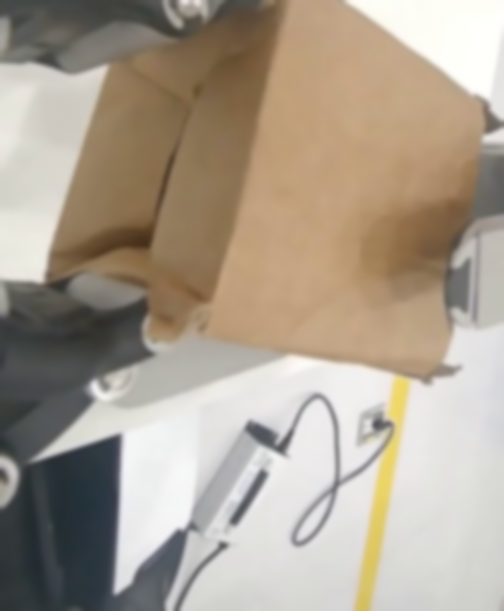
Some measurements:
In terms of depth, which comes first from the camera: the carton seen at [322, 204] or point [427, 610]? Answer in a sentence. Of the carton seen at [322, 204] and point [427, 610], nearest the camera position is the carton seen at [322, 204].
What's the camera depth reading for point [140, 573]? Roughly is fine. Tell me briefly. Looking through the camera, point [140, 573] is about 0.8 m away.
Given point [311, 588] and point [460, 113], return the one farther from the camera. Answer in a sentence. Of the two, point [311, 588] and point [460, 113], the farther is point [311, 588].
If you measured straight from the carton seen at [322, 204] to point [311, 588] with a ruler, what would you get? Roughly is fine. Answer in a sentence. The direct distance between the carton seen at [322, 204] and point [311, 588] works out to 2.0 m.
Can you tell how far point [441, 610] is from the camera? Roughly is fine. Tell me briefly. The depth of point [441, 610] is 2.6 m.
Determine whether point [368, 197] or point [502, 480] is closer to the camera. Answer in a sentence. Comparing point [368, 197] and point [502, 480], the smaller distance from the camera belongs to point [368, 197].
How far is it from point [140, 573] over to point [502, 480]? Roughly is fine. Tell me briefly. The distance from point [140, 573] to point [502, 480] is 2.3 m.
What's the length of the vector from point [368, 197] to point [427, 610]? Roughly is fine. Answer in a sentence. A string stretched from point [368, 197] to point [427, 610] would measure 2.9 m.
